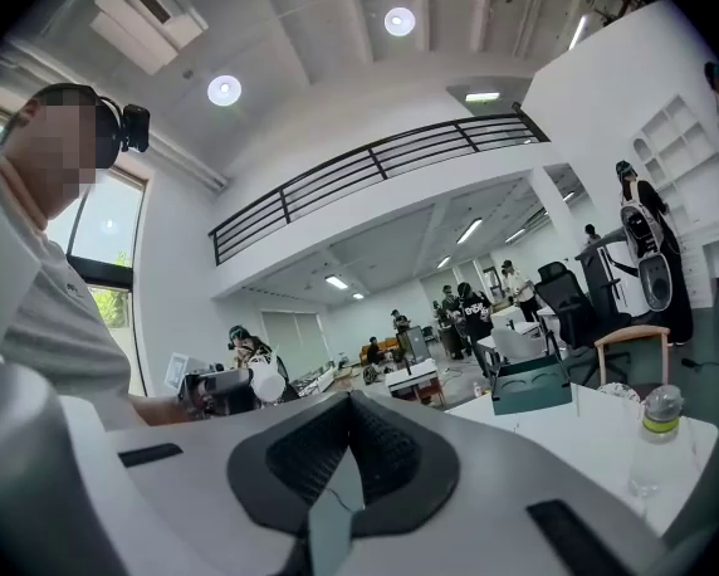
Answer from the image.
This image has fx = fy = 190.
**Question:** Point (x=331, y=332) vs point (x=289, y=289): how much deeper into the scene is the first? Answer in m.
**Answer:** 1.49 metres

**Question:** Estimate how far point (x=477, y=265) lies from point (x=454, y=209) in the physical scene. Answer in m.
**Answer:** 2.96 metres

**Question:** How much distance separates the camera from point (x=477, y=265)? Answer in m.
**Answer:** 5.41 metres

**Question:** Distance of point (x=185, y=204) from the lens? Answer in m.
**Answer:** 2.47 metres

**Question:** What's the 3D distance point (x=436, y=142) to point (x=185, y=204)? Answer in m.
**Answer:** 4.27 metres

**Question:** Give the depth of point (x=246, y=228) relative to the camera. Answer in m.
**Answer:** 2.83 metres

